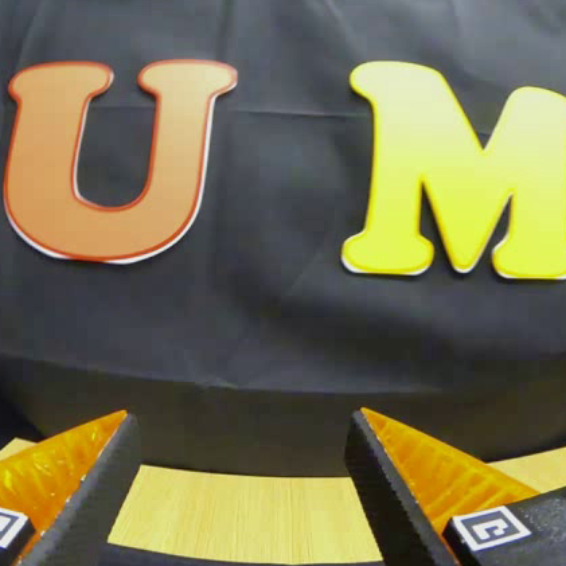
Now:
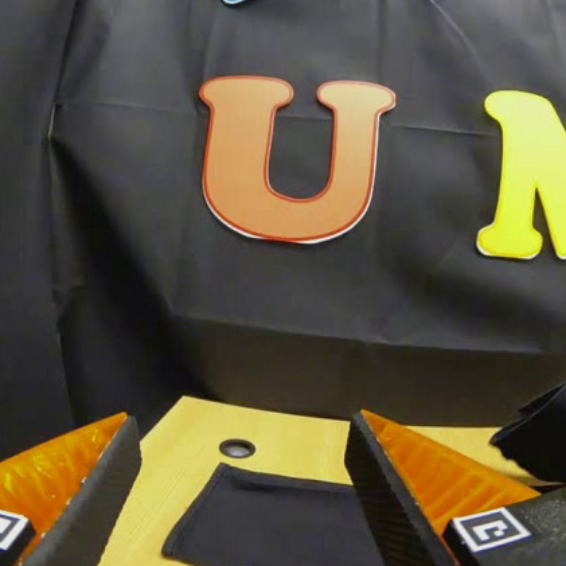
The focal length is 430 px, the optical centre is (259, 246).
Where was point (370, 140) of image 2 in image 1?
[201, 130]
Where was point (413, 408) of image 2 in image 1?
[279, 462]
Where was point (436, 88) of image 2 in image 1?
[291, 63]
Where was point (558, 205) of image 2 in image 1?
[454, 203]
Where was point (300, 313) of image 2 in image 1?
[117, 351]
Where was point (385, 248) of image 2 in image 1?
[222, 266]
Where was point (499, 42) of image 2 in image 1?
[376, 7]
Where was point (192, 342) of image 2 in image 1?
[8, 381]
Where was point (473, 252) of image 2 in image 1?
[339, 268]
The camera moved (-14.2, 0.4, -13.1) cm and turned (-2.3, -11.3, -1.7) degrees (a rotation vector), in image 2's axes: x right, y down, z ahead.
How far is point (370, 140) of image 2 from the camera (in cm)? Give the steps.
Match in image 1: (201, 130)
Lens distortion: too large to triangulate
Depth by eye ≈ 63.0 cm
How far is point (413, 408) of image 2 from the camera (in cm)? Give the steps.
Match in image 1: (279, 462)
Lens distortion: too large to triangulate
Depth by eye ≈ 66.9 cm
